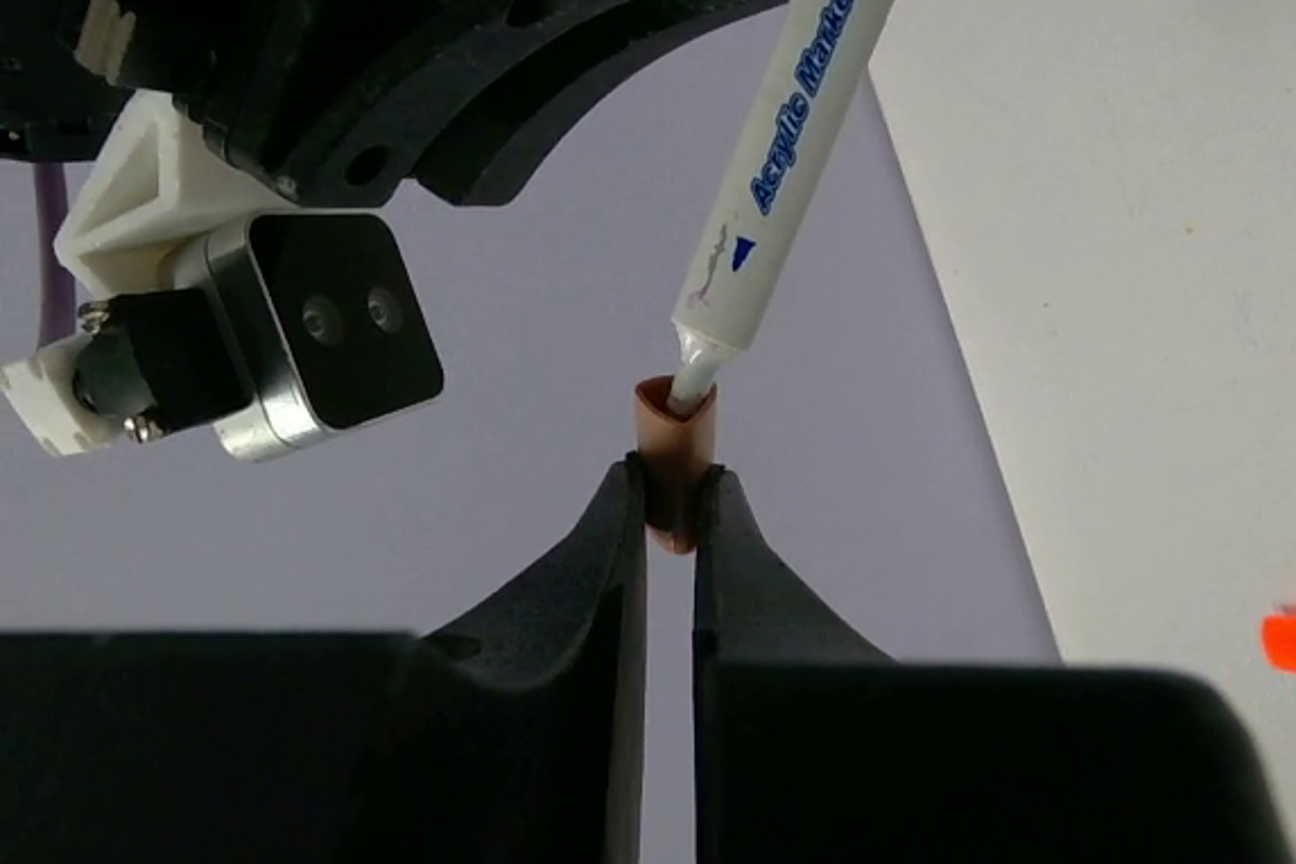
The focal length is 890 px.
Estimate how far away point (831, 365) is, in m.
0.710
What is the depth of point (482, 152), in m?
0.148
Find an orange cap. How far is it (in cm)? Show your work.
Location: (1283, 629)
Edge pixels: (1288, 614), (1293, 670)
Size in the image = √((1293 − 1288)² + (670 − 614)²) = 56 px
Actual size ≈ 2.6 cm
Distance = focal length × actual size / size in the image = 890 × 2.6 / 56 = 41.3 cm
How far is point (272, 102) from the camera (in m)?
0.112
